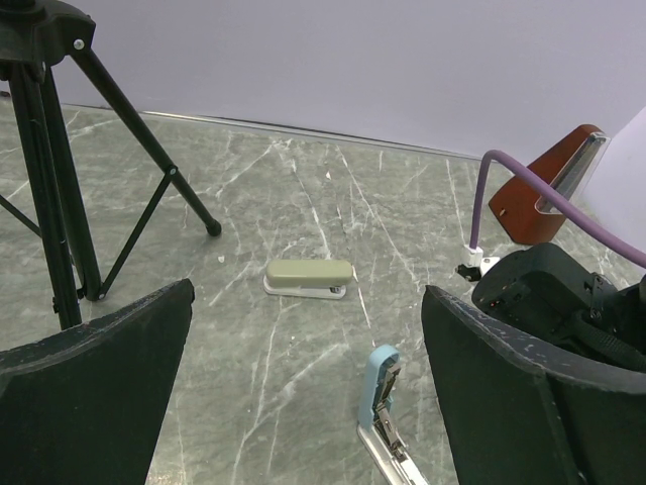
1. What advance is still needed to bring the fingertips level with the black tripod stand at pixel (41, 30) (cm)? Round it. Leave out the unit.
14
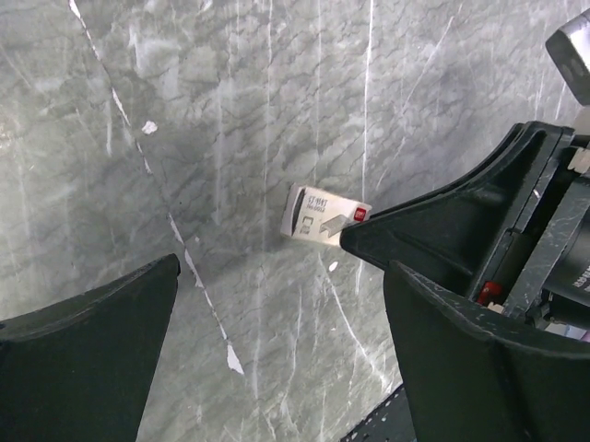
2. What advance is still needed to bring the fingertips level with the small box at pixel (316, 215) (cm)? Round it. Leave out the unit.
6
